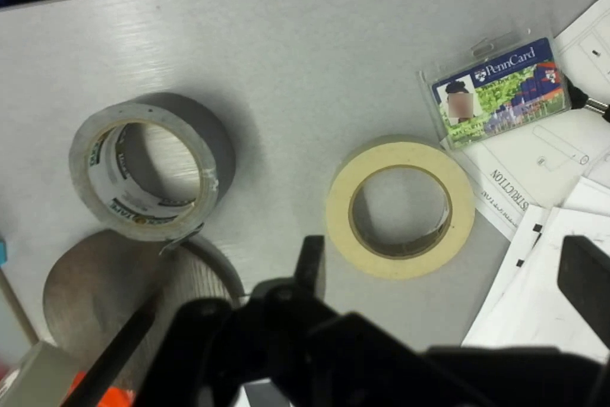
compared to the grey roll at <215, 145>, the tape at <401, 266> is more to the right in this shot.
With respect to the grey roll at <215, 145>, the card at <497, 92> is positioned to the right in the frame.
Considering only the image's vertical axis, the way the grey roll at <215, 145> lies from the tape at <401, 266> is up.
